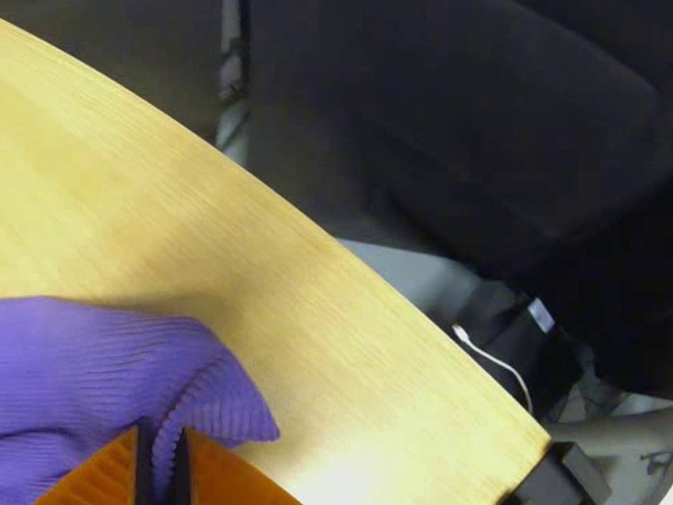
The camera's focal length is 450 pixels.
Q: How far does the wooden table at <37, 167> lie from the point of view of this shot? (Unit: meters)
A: Approx. 0.206 meters.
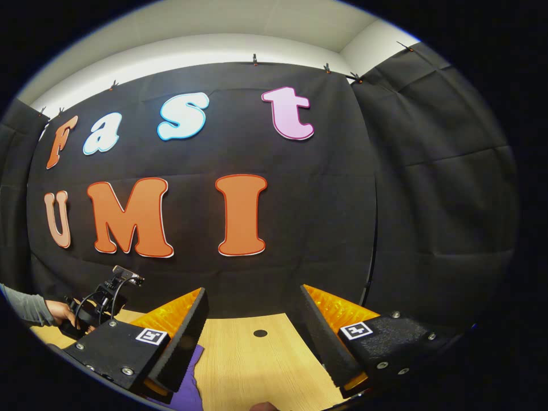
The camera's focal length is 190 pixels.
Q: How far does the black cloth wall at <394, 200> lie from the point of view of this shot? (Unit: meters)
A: Approx. 0.590 meters.
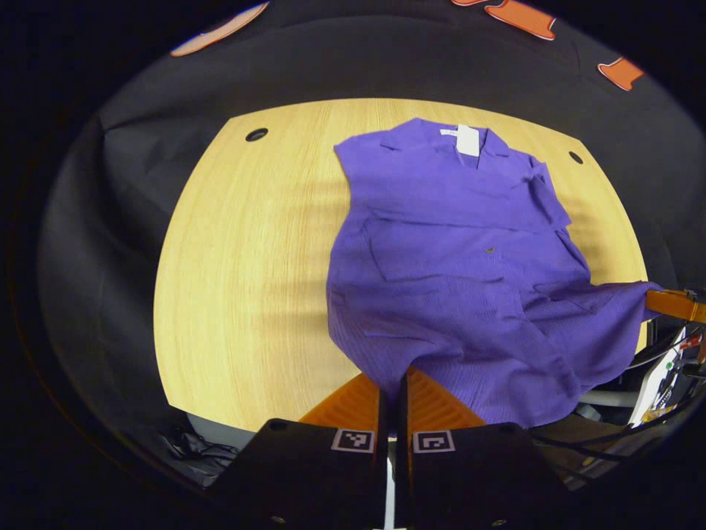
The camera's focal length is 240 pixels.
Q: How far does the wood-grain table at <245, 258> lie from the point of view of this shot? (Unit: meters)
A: Approx. 0.340 meters.
